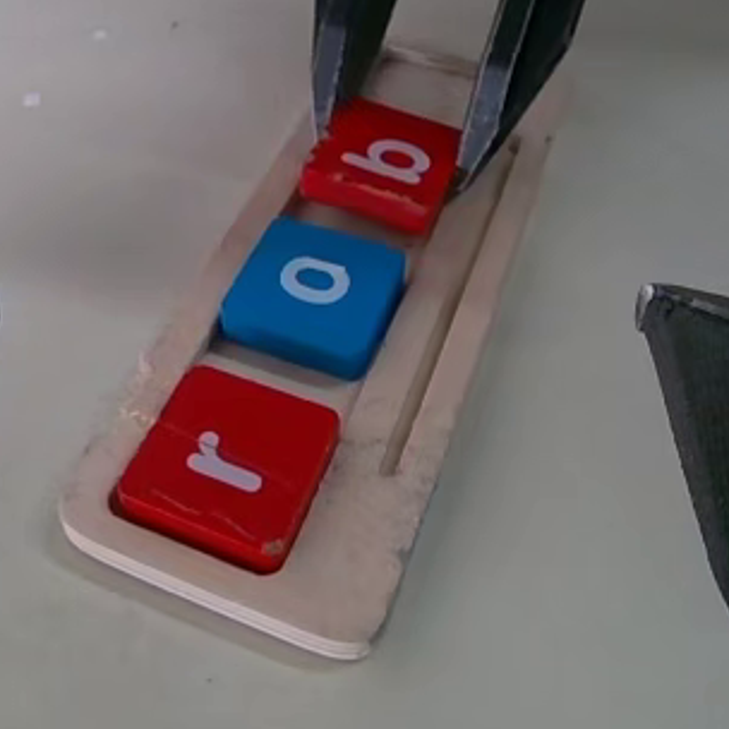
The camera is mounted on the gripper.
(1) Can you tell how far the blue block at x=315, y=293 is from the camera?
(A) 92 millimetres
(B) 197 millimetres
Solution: B
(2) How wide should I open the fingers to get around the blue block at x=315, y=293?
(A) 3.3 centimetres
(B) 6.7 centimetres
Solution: A
